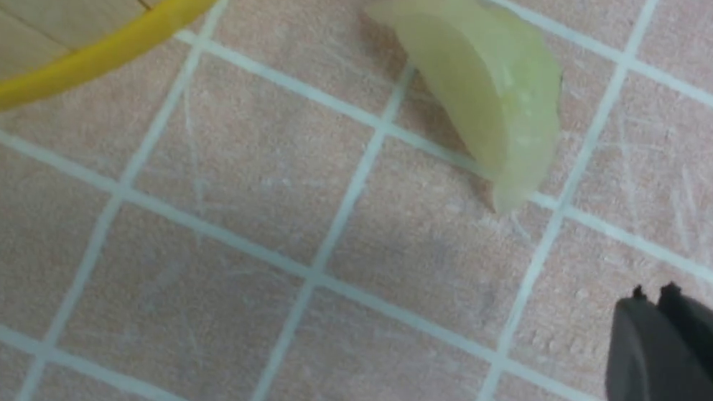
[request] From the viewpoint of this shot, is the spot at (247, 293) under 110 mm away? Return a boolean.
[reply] False
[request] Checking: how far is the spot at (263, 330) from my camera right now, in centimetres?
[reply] Approx. 16.1 cm.
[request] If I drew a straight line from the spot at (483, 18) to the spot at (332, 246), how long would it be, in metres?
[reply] Approx. 0.069 m.
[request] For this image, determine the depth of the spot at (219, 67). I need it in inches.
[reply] Approx. 6.5 in.
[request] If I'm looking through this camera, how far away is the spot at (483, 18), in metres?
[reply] Approx. 0.163 m.
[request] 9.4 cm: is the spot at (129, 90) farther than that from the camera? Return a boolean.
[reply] True
